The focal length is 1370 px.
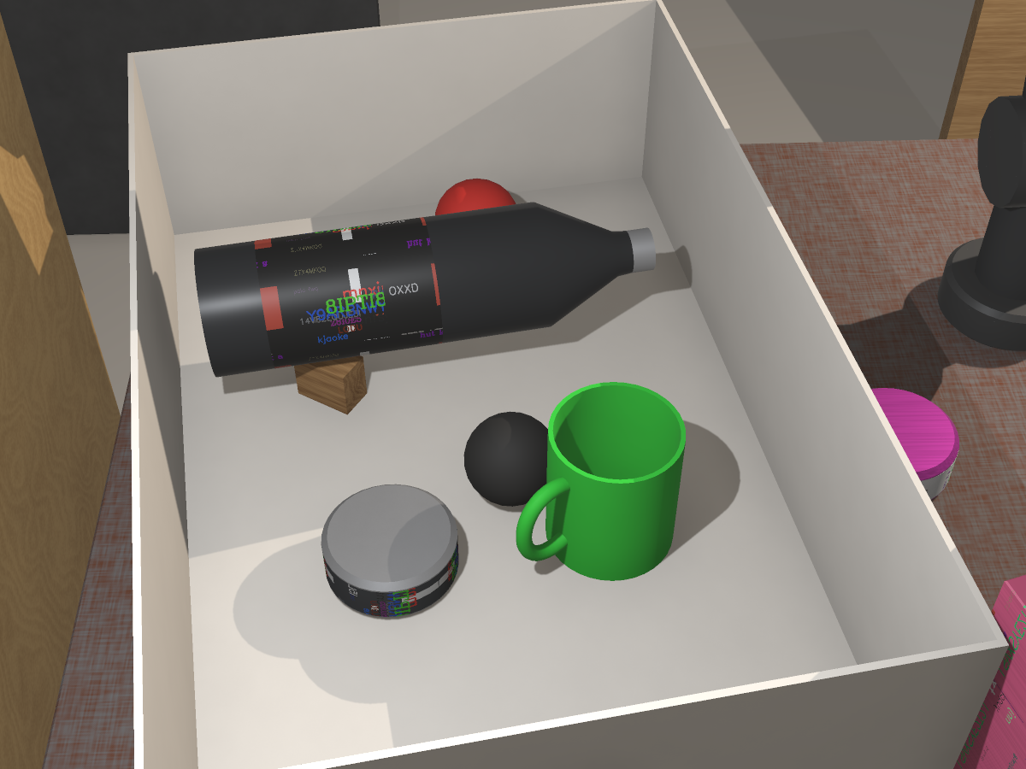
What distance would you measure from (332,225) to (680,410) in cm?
33.9

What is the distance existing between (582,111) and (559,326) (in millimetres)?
192

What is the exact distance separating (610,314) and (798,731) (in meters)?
0.45

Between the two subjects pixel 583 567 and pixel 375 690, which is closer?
pixel 375 690

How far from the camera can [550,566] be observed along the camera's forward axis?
0.88m

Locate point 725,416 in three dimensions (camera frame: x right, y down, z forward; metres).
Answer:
(0.150, 0.023, 0.972)

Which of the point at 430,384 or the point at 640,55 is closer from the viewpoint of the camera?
the point at 430,384

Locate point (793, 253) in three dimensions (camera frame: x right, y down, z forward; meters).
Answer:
(0.171, -0.080, 0.839)

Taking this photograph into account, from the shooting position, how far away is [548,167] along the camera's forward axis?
1.14 m

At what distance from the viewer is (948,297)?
3.389 feet

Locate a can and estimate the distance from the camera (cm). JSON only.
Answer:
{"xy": [390, 550], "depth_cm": 84.5}

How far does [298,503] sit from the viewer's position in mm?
917

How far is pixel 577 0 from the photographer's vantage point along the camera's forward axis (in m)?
2.94

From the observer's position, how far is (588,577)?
0.87 meters

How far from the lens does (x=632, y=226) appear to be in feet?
3.68

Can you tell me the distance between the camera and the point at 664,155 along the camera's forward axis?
108.9 cm

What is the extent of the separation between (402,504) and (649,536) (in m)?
0.16

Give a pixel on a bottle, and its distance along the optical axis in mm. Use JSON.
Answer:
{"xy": [403, 284], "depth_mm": 905}

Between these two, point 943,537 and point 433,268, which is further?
point 433,268
